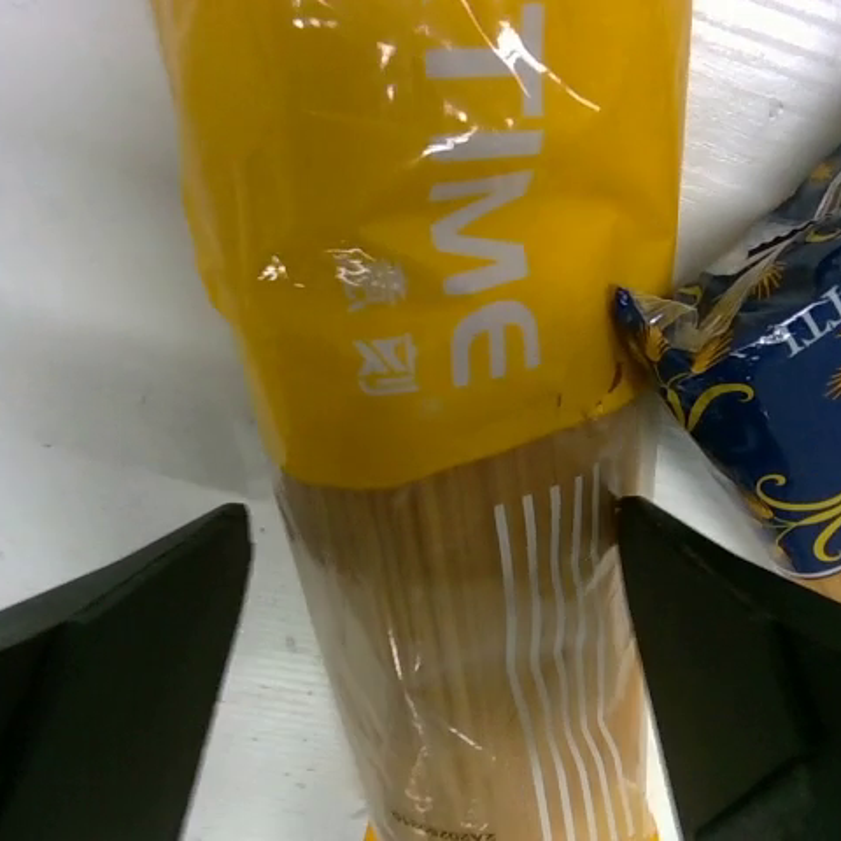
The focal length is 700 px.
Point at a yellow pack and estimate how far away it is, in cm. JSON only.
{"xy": [424, 179], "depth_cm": 9.3}
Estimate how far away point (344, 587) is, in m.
0.135
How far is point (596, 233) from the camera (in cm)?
10.6
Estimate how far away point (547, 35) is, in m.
0.087
